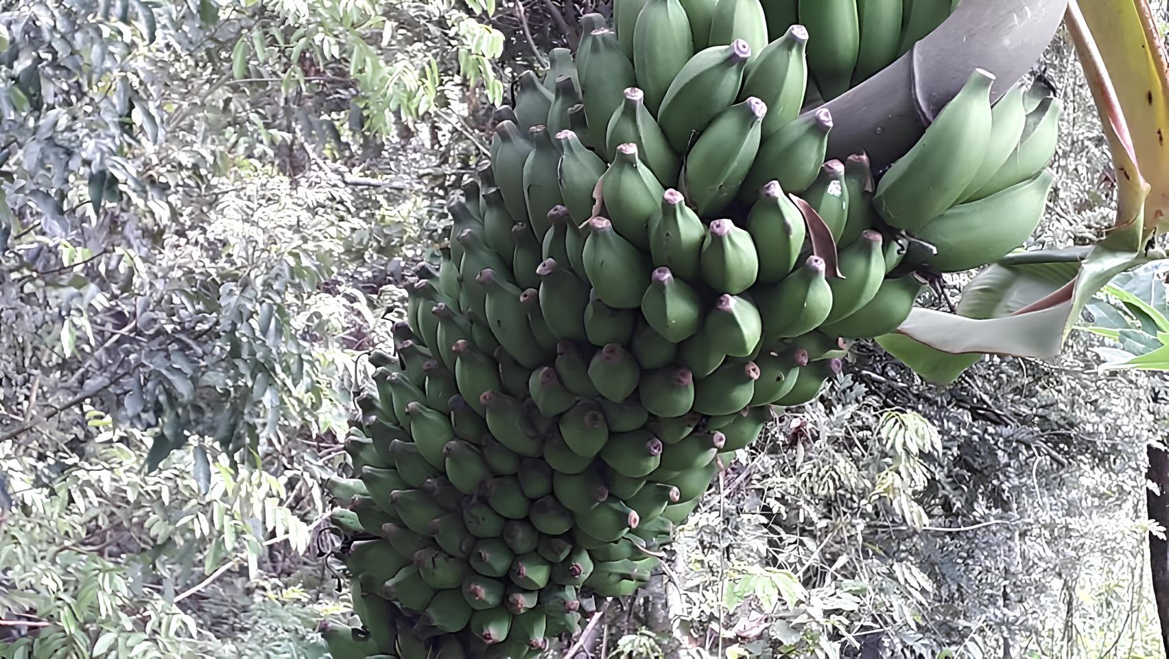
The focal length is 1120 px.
<question>The unripe banana at (939, 159) is how far from the camera? A rough figure will do.</question>
<answer>Roughly 75 cm</answer>
<question>Which is farther from the spot the photo was taken from, point (776, 287) or point (1036, 263)?</question>
<answer>Point (1036, 263)</answer>
<question>distance camera point (672, 371)
A rough figure will do.</question>
<answer>Roughly 83 cm</answer>
<question>Where along the depth axis is point (562, 436), counting from the camera? A rough figure will do.</question>
<answer>Roughly 88 cm</answer>
<question>Not the pixel distance, the real one: how far is point (776, 287) from point (562, 436)? A rough figure will do.</question>
<answer>Roughly 21 cm</answer>
<question>What is the direct line distance between the unripe banana at (939, 159) and point (672, 371)? A rough figure will do.</question>
<answer>Roughly 24 cm</answer>
